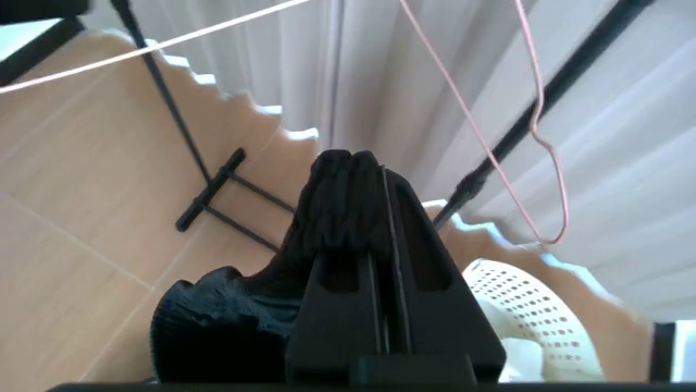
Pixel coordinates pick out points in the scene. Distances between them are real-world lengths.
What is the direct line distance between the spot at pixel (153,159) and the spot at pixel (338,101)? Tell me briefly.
About 0.82 m.
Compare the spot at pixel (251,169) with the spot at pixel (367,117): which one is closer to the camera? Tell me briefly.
Looks like the spot at pixel (367,117).
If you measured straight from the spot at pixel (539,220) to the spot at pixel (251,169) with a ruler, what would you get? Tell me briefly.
Somewhere around 1.09 m.
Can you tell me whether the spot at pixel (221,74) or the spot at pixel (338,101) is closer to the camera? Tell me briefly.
The spot at pixel (338,101) is nearer.
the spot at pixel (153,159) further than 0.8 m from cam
yes
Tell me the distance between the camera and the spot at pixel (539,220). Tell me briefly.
Maybe 1.19 m.
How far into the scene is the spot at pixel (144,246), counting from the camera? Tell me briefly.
Depth: 1.27 m.
